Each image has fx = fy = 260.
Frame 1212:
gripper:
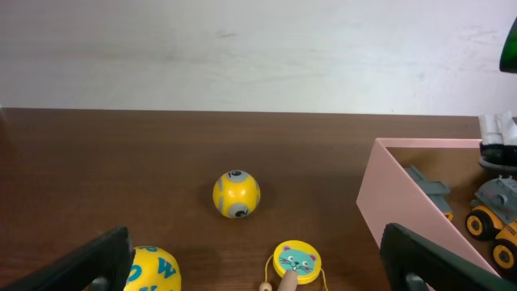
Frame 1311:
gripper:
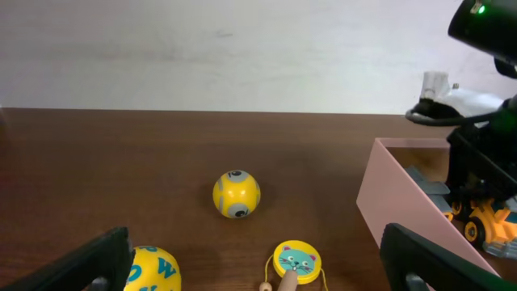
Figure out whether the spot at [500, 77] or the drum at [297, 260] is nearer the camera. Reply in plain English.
Between the drum at [297, 260] and the spot at [500, 77], the one that comes first in depth is the drum at [297, 260].
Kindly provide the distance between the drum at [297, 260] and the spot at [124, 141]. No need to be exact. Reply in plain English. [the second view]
The actual distance between the drum at [297, 260] and the spot at [124, 141] is close to 38 cm.
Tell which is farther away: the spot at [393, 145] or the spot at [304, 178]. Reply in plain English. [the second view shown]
Depth comparison of the spot at [393, 145] and the spot at [304, 178]: the farther is the spot at [304, 178].
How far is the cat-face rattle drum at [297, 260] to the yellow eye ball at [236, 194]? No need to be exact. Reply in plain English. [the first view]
The cat-face rattle drum at [297, 260] and the yellow eye ball at [236, 194] are 10 cm apart.
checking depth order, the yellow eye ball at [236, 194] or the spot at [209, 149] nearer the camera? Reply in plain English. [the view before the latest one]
The yellow eye ball at [236, 194] and the spot at [209, 149] differ in depth, and the closer of them is the yellow eye ball at [236, 194].
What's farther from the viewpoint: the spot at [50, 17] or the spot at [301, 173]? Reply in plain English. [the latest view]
Seen from the camera, of the spot at [50, 17] and the spot at [301, 173] the further one is the spot at [50, 17].
